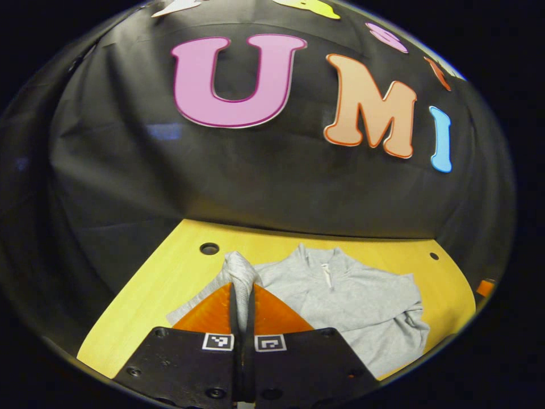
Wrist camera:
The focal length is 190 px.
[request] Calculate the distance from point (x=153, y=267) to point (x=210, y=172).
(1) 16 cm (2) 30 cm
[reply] (2) 30 cm
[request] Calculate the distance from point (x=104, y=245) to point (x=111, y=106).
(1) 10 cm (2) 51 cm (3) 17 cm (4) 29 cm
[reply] (2) 51 cm
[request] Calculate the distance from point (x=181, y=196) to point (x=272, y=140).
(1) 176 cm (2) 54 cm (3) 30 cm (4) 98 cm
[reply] (3) 30 cm
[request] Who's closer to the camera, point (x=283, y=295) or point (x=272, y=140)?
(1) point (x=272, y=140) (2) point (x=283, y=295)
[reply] (2) point (x=283, y=295)
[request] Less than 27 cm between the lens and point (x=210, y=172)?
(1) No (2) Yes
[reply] (1) No
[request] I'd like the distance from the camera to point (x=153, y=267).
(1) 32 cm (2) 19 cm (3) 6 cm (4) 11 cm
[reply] (1) 32 cm
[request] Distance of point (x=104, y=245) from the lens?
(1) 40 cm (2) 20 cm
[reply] (1) 40 cm
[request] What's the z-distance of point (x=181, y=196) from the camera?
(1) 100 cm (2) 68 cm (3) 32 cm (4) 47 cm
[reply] (4) 47 cm
